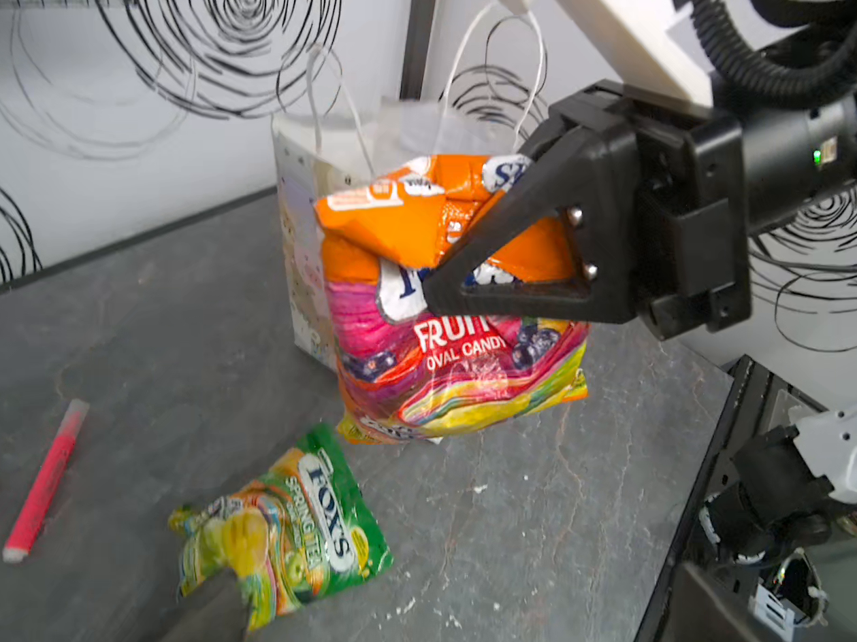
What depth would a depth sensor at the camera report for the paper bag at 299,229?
It's about 385 mm away.
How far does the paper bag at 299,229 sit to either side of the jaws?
From here, 135 mm left.
